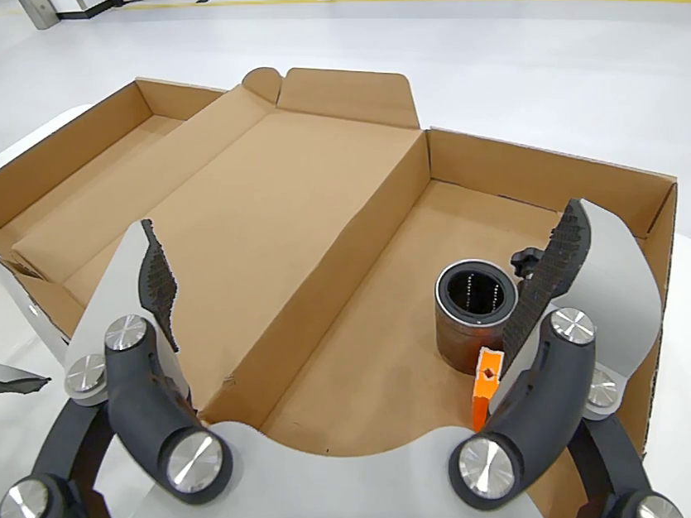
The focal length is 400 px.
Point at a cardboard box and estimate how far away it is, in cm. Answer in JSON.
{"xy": [304, 207], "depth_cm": 35.4}
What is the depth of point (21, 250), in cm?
36.2
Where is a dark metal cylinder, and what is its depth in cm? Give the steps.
Pixel: (473, 292)
Edges: (452, 366), (486, 262)
Size in the image = √((486 - 452)² + (366 - 262)²) = 109 px
True size ≈ 7.8 cm
Depth = focal length × true size / size in the image = 400 × 7.8 / 109 = 28.6 cm
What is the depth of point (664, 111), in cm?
139.2
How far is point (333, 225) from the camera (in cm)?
32.8
